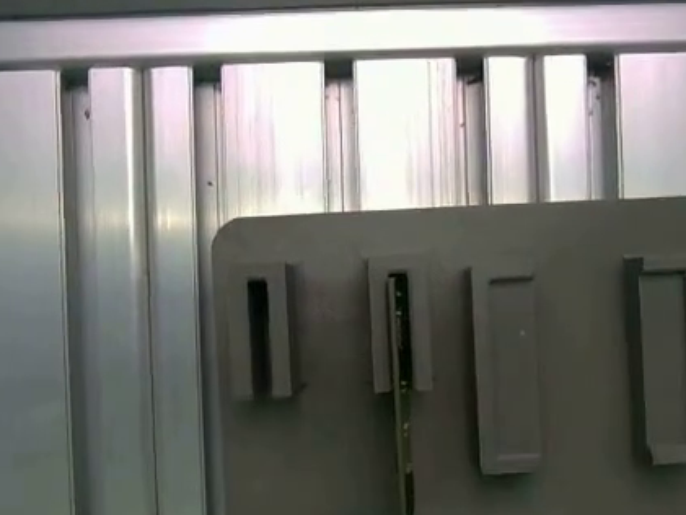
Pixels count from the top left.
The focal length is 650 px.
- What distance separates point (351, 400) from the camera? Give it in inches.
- 7.2 inches
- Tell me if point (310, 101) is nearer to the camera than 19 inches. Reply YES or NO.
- YES
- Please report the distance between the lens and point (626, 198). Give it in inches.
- 7.3 inches
